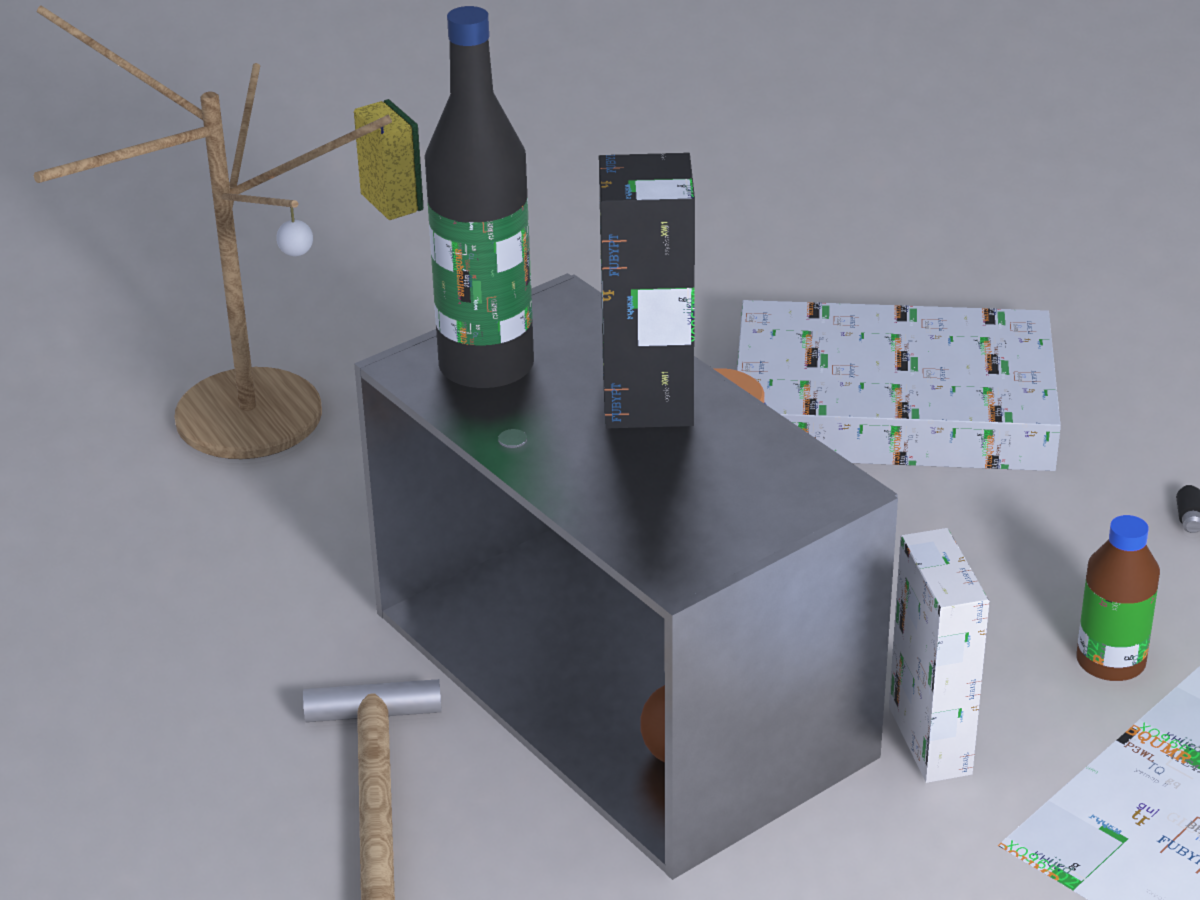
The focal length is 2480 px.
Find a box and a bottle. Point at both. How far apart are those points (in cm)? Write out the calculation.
Box: pixel (937, 654), depth ~ 185.9 cm
Bottle: pixel (1119, 603), depth ~ 198.3 cm
Offset across the image ~ 16.5 cm
Depth offset = 198.3 - 185.9 = 12.4 cm
Distance = sqrt(offset across the image**2 + depth offset**2) = sqrt(16.5**2 + 12.4**2) = 20.6 cm
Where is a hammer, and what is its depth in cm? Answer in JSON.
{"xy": [374, 762], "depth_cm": 193.1}
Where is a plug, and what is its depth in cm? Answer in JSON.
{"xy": [1189, 508], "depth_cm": 218.1}
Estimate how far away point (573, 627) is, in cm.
208.4
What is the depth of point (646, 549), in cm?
176.7
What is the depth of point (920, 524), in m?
2.203
